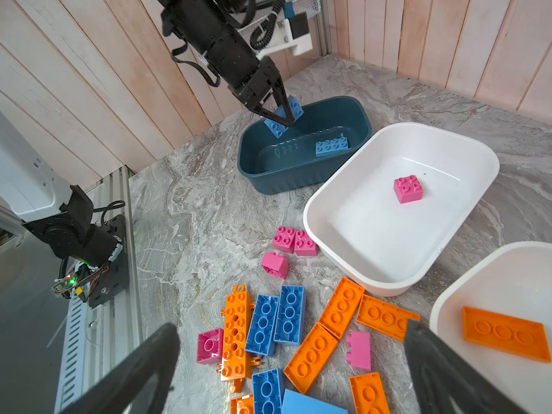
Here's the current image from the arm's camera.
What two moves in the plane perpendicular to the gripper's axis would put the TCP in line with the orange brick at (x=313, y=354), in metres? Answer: The sideways and vertical offset from the gripper's axis to the orange brick at (x=313, y=354) is 0.030 metres right and 0.183 metres down.
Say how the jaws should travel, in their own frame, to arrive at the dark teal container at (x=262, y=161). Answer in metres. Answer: The fingertips will meet the dark teal container at (x=262, y=161) after a gripper-frame move of 0.054 metres left, 0.067 metres down and 0.433 metres forward.
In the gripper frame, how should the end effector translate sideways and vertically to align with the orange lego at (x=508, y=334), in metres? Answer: To line the gripper up with the orange lego at (x=508, y=334) in its own frame, it should move 0.220 metres right and 0.124 metres down.
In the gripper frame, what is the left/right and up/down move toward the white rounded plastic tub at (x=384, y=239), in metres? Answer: The sideways and vertical offset from the gripper's axis to the white rounded plastic tub at (x=384, y=239) is 0.141 metres right and 0.107 metres down.
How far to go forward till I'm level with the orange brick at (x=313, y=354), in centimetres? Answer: 10.4 centimetres or so.
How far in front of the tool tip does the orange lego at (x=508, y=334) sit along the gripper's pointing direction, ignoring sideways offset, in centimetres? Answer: That'd be 8.5 centimetres.
